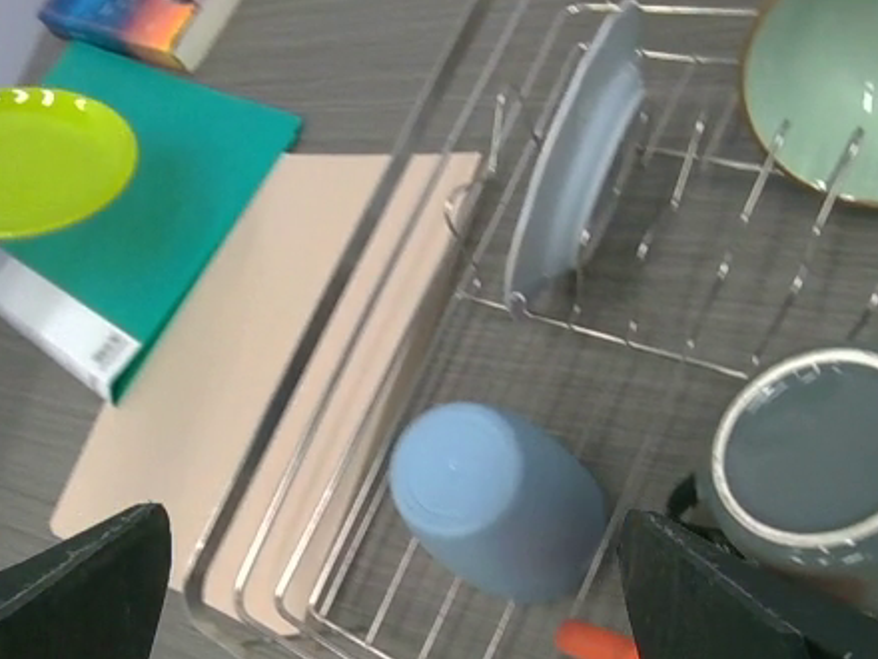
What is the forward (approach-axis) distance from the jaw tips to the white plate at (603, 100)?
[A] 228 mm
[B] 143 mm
[A]
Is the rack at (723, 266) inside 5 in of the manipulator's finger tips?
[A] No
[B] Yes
[A]
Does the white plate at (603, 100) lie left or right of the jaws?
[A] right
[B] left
[A]
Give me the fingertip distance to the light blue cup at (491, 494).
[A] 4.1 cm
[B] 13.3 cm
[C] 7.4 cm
[B]
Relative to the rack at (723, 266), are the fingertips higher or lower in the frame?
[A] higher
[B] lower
[B]
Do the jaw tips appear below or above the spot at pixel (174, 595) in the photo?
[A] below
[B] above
[B]
